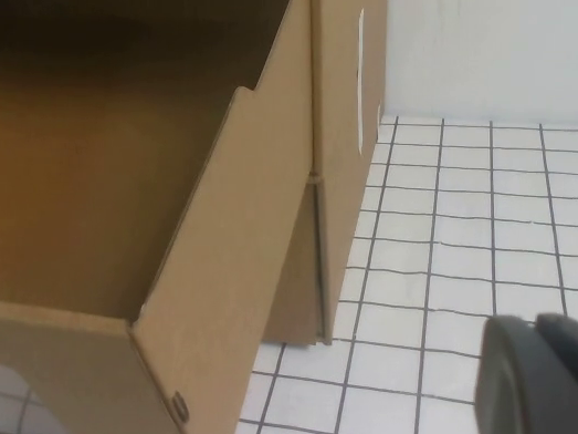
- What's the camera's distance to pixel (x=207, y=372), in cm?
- about 23.6cm
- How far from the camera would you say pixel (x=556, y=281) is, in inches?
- about 20.2in
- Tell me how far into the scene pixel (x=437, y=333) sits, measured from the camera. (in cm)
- about 47.7cm
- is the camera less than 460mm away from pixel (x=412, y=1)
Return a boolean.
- false
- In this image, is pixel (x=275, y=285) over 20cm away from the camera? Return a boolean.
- true
